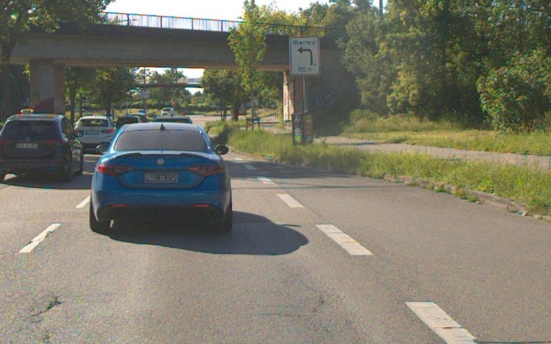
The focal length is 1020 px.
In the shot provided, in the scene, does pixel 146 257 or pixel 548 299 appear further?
pixel 146 257

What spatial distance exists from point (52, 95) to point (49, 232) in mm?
44723

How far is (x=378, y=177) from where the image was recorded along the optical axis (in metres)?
25.6

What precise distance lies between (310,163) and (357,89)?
3591 cm

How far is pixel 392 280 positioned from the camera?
986cm

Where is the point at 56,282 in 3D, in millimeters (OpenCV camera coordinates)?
(-2025, 976, 9407)

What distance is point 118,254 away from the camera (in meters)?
11.8

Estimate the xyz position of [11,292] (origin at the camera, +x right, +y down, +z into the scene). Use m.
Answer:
(-2.31, 1.01, 8.89)

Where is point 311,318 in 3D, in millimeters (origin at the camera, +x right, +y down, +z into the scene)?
(279, 1101, 8160)

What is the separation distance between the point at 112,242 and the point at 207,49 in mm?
52140

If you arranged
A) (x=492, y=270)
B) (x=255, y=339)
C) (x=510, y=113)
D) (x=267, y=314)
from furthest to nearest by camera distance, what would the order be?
(x=510, y=113) > (x=492, y=270) > (x=267, y=314) > (x=255, y=339)

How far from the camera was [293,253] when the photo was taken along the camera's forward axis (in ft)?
38.8

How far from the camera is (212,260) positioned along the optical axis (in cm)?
1110

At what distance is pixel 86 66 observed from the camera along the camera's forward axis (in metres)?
65.1

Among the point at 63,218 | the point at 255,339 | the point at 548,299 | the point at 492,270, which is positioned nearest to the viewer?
the point at 255,339

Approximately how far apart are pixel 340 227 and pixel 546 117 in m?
22.1

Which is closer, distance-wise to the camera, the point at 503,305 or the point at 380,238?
the point at 503,305

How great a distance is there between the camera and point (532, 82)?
34.7 m

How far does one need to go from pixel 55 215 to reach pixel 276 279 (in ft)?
22.8

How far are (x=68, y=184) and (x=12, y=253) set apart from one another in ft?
38.6

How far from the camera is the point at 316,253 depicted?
1170 centimetres

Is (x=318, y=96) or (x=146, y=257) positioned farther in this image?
(x=318, y=96)

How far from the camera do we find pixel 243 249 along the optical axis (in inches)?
475
